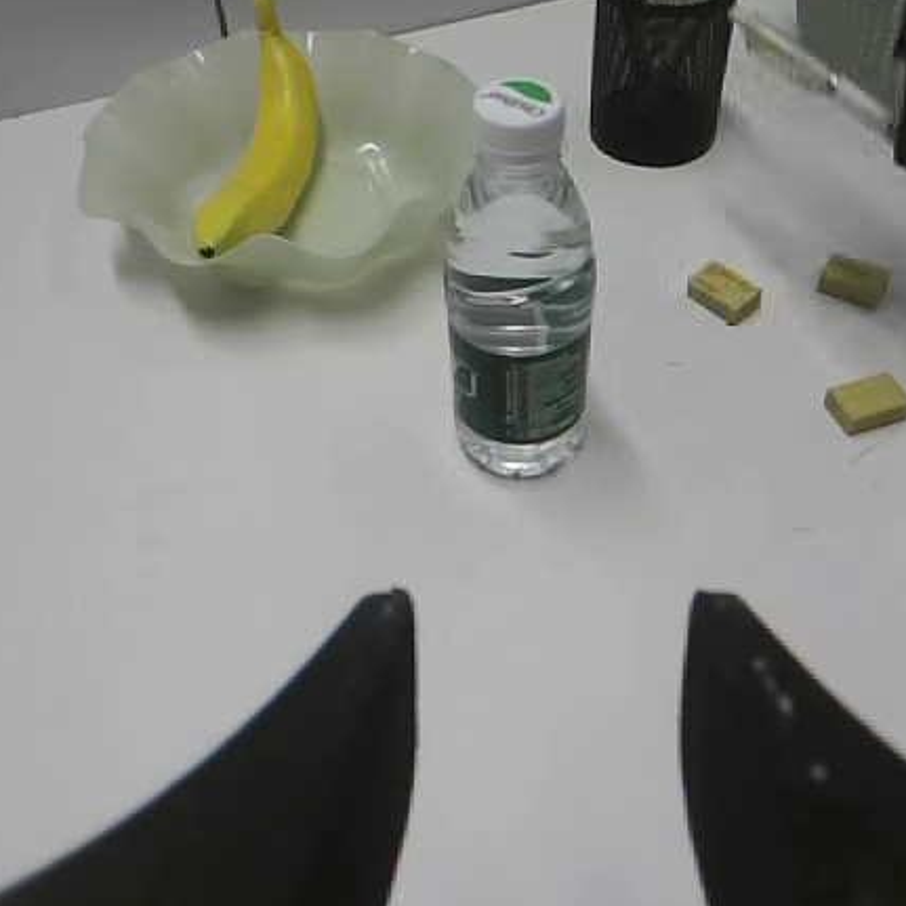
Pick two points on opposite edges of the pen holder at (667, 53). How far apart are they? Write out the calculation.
Real size ≈ 7.5 cm
Edge pixels: (594, 47), (728, 57)
Size in the image = sqrt((728 - 594)^2 + (57 - 47)^2) = 134 px
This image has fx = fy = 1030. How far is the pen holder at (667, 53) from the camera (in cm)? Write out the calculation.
Distance from the camera = focal length * real size / size in the image = 1030 * 7.5 / 134 = 57.6 cm
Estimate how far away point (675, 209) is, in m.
0.583
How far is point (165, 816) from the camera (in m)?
0.074
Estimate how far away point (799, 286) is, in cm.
53.9
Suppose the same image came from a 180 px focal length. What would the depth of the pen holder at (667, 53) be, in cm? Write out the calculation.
Distance from the camera = focal length * real size / size in the image = 180 * 7.5 / 134 = 10.1 cm
